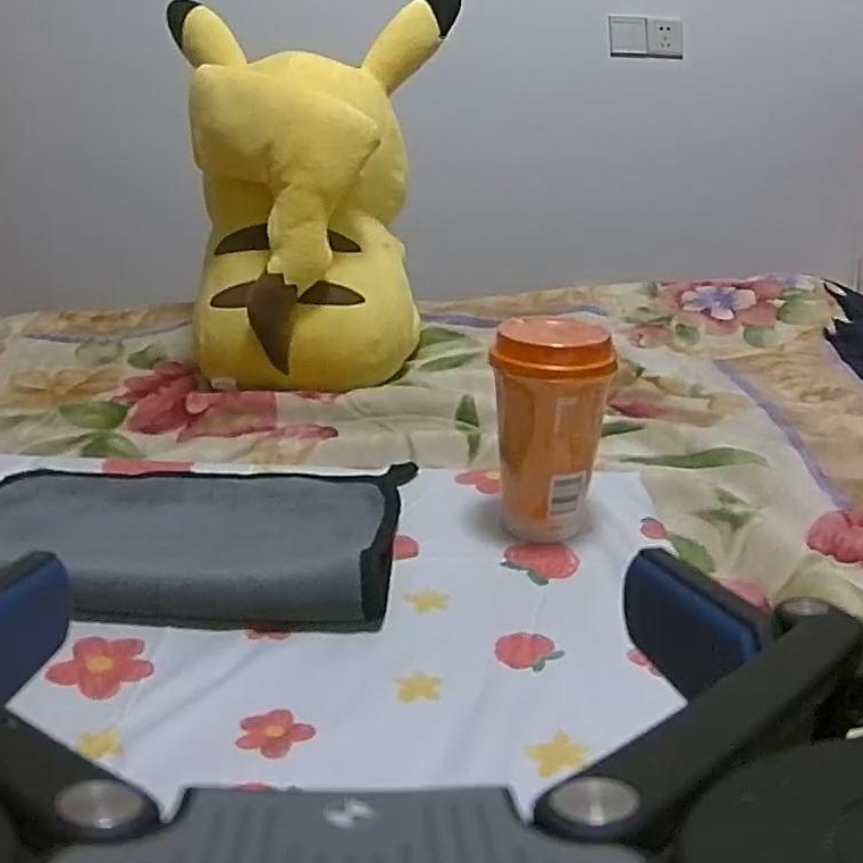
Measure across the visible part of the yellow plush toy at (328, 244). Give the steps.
Physical size ≈ 35.8 cm
Edges: (317, 55), (337, 390)
Apparent size = √((337 − 317)² + (390 − 55)²) = 336 px
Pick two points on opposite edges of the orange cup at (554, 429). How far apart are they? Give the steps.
Physical size ≈ 6.6 cm
Edges: (499, 429), (601, 429)
Apparent size = 601 − 499 = 102 px
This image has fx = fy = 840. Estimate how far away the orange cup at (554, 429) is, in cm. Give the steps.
Depth = focal length × physical size ÷ apparent size = 840 × 6.6 ÷ 102 = 54.4 cm
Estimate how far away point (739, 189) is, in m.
1.784
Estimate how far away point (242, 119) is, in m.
0.803
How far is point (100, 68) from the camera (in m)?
1.801
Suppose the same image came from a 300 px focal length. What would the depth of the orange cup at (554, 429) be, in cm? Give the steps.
Depth = focal length × physical size ÷ apparent size = 300 × 6.6 ÷ 102 = 19.4 cm
